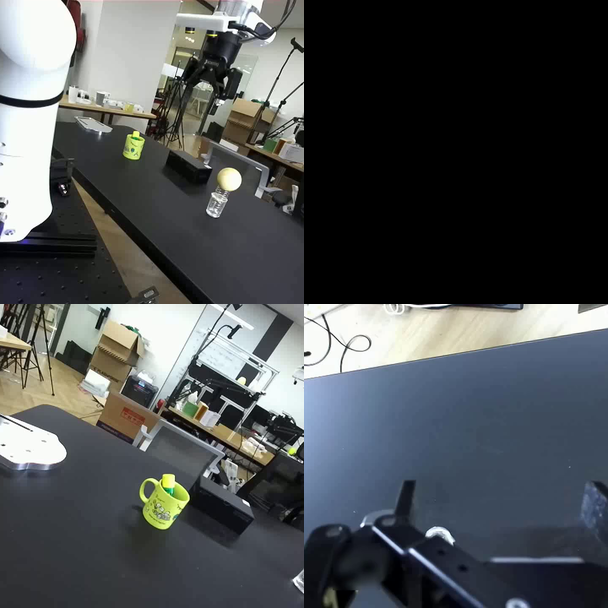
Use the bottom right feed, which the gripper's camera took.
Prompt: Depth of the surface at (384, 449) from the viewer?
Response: Approximately 504 mm

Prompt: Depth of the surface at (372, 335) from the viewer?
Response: Approximately 1170 mm

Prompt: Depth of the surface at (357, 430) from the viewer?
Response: Approximately 491 mm

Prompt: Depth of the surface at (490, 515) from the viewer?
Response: Approximately 559 mm

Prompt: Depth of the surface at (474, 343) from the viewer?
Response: Approximately 1225 mm

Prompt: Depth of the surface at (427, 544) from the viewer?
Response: Approximately 94 mm

